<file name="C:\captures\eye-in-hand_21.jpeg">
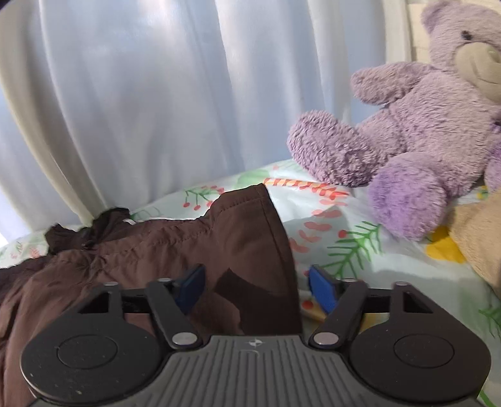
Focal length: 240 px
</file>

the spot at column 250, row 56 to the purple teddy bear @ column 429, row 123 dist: 0.30 m
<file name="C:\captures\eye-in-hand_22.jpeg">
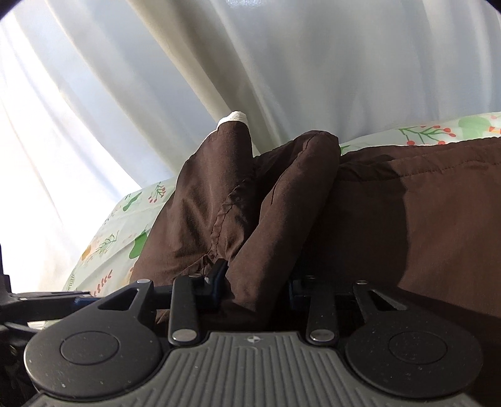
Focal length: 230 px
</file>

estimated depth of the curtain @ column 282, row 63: 0.37 m
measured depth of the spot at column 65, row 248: 0.68 m
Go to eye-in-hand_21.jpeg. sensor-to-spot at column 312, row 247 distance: 0.24 m
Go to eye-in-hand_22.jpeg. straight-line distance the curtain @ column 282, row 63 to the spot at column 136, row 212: 0.45 m
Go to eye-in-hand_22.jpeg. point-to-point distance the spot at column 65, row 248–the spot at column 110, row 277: 0.56 m
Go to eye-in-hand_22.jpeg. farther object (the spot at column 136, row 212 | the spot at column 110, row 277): the spot at column 136, row 212
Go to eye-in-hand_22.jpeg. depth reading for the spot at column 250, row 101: 0.45 m
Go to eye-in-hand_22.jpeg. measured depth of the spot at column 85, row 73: 0.41 m
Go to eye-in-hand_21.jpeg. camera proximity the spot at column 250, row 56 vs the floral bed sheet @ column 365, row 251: the floral bed sheet @ column 365, row 251
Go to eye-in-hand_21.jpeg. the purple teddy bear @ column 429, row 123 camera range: 0.24 m
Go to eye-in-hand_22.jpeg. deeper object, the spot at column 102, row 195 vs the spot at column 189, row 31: the spot at column 102, row 195
